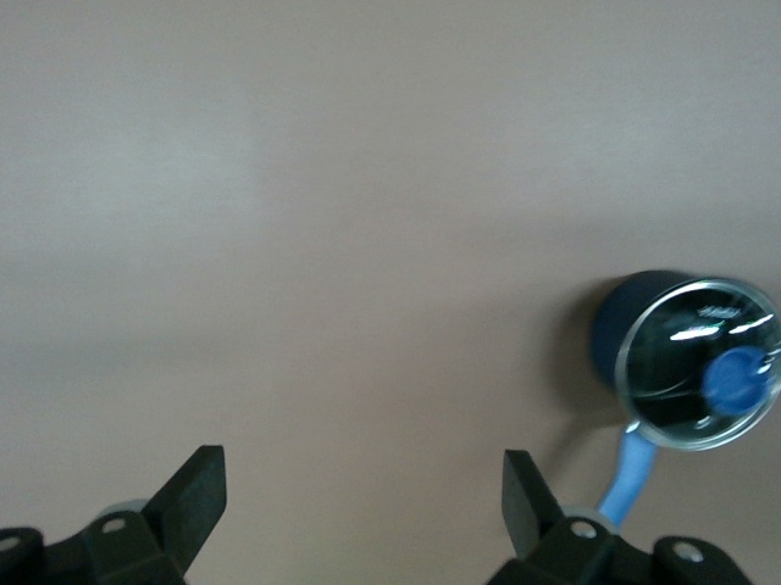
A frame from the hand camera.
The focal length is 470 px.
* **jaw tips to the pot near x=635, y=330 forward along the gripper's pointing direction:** 29.1 cm
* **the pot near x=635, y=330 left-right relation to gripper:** Right
